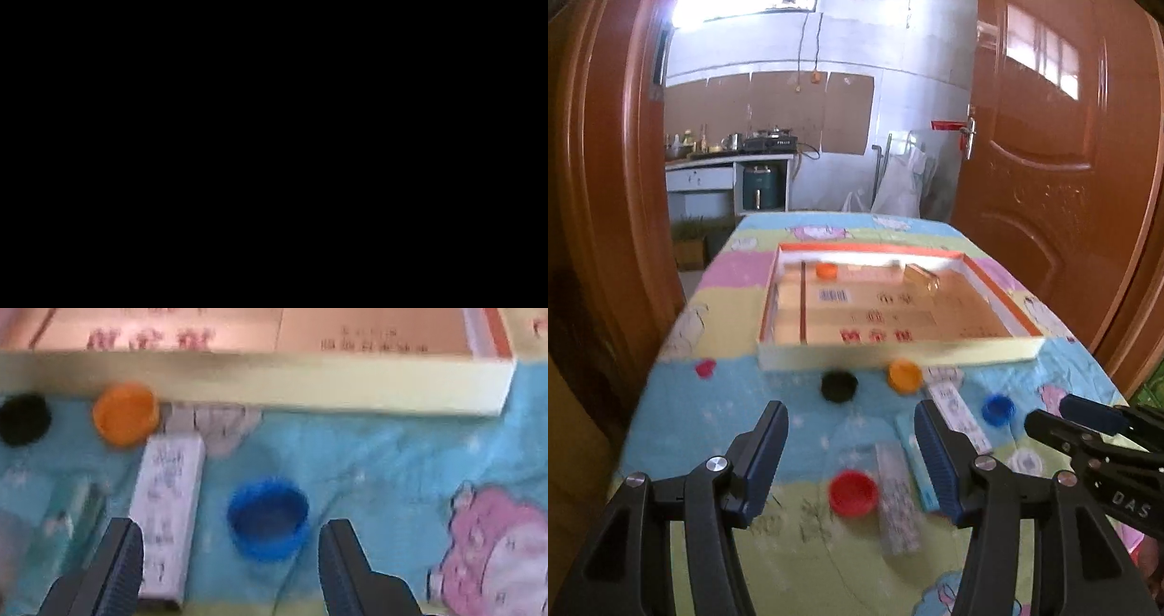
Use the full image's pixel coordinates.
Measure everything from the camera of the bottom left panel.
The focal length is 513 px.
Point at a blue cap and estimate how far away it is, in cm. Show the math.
Pixel: (267, 520)
Edges: (267, 478), (267, 562)
Size in the image = 562 - 478 = 84 px
True size: about 3.2 cm
Depth = focal length * true size / size in the image = 513 * 3.2 / 84 = 19.5 cm
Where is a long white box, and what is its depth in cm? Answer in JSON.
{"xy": [172, 516], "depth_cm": 18.7}
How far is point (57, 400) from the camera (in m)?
0.26
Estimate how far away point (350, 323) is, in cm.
27.2
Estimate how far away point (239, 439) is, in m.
0.22
